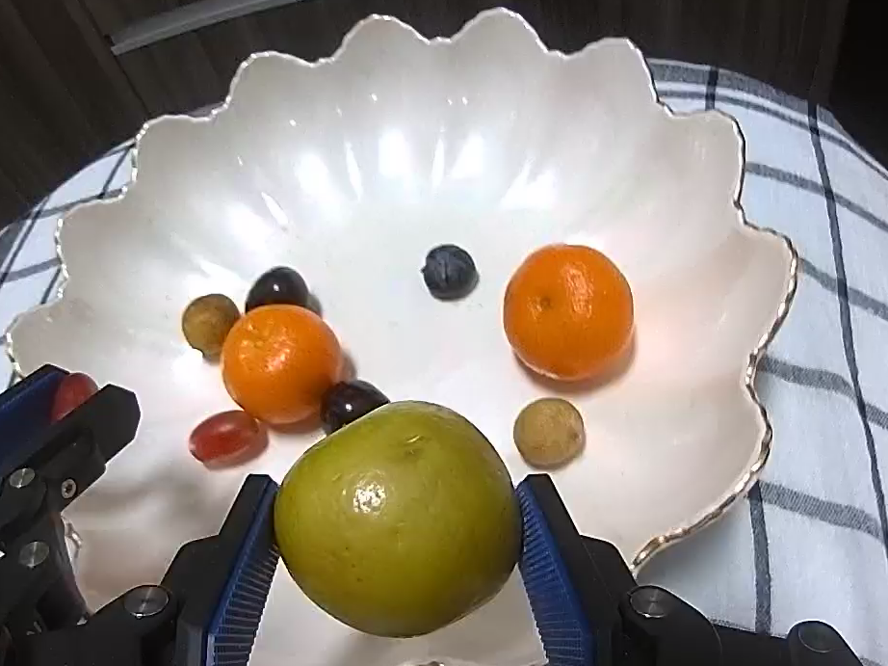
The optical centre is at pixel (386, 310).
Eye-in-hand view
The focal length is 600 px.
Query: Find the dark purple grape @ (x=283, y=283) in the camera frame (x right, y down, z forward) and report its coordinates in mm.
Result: (-44, -18, 231)
